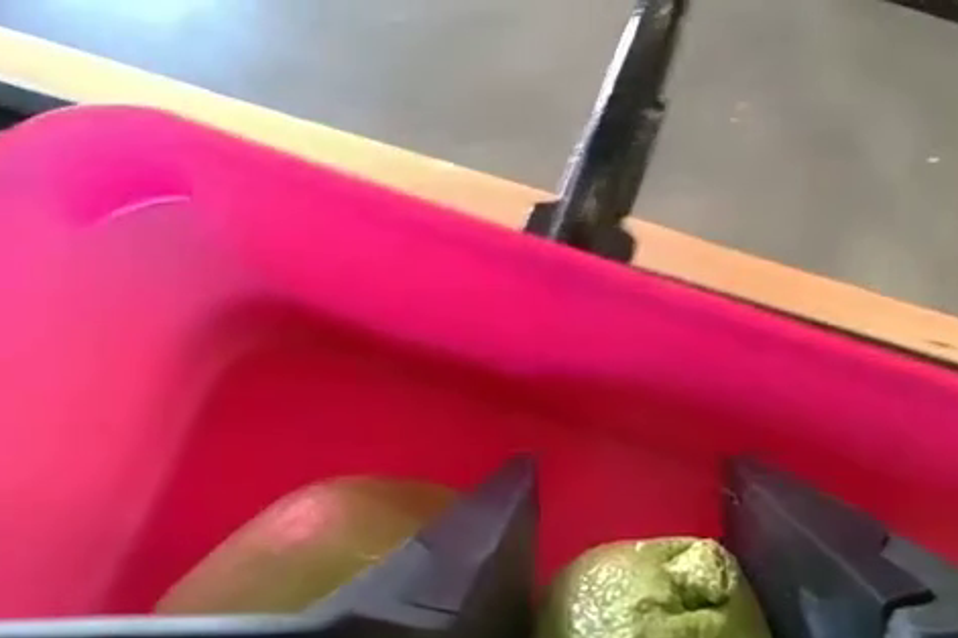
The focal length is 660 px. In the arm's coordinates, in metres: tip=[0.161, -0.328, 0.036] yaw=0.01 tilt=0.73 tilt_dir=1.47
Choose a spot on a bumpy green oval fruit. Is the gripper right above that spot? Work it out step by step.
Bumpy green oval fruit: pixel (653, 634)
Where the gripper would land: (611, 512)
Gap right in the picture ~ -0.005 m, after correcting for the viewing angle (in raw pixels, the point is right of the landing spot)
Gap up in the picture ~ -0.024 m
Picture right, in the arm's axes = (cos(yaw), sin(yaw)) = (cos(0.01), sin(0.01)) = (1.000, 0.010)
Picture up, in the arm's axes = (-sin(yaw), cos(yaw)) = (-0.010, 1.000)
Move = gap right * picture right + gap up * picture up = -0.005 * (1.000, 0.010) + (-0.024) * (-0.010, 1.000) = (-0.005, -0.024) m
Goal = tip + move = (0.161, -0.328) + (-0.005, -0.024) = (0.156, -0.352) m
Distance to move = sqrt((-0.005)**2 + (-0.024)**2) = 0.025 m
Lined up (within 0.02 m)? 0.025 >= 0.02, so no
